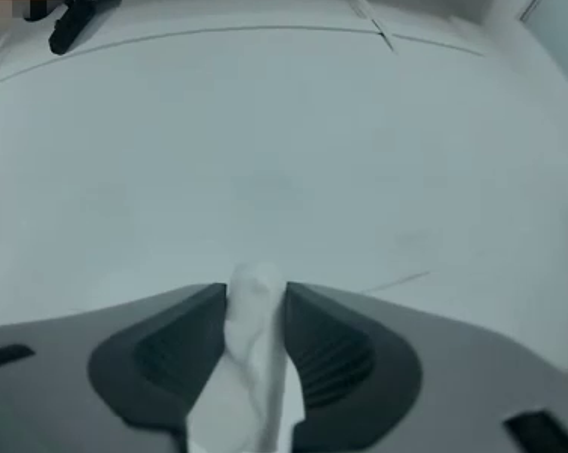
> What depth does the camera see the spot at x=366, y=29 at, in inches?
32.6 in.
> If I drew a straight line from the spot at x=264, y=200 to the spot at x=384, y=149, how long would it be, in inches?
16.6 in.
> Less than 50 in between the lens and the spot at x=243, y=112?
Yep.
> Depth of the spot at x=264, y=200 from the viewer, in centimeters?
58.3 cm.
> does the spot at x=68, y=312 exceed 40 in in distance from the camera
Nope.
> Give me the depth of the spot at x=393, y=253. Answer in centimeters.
60.8 cm.
